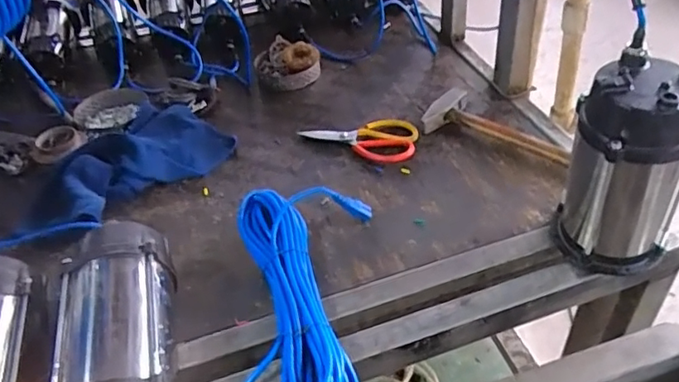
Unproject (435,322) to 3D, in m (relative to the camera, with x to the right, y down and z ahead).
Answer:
(0.117, 0.161, 0.691)

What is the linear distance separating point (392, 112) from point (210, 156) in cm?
33.6

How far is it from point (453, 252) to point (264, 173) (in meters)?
0.351

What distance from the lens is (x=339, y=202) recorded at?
32.91 inches

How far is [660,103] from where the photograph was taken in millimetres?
560

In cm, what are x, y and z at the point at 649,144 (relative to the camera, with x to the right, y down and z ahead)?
(32.7, -4.9, 58.3)

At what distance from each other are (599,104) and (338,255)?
38.7 cm

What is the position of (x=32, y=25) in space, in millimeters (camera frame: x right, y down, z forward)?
(-670, -363, 1242)

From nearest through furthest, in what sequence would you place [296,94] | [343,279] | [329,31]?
[343,279] → [296,94] → [329,31]

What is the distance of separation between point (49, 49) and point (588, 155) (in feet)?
3.367

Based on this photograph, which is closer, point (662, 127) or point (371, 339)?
point (662, 127)

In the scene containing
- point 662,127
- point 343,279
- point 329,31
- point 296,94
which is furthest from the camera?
point 329,31

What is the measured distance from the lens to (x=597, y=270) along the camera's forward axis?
71.7cm

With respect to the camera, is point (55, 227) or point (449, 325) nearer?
point (449, 325)

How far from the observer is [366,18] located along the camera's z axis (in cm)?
125.2

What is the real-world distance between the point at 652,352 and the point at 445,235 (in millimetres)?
287

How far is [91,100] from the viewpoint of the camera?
1.075 m

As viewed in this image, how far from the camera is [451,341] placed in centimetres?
70.7

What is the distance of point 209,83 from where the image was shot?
1164 millimetres

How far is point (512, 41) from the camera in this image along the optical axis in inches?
37.99

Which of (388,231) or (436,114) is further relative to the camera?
(436,114)

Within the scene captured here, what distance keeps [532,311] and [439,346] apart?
130 millimetres

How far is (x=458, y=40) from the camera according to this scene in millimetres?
1170
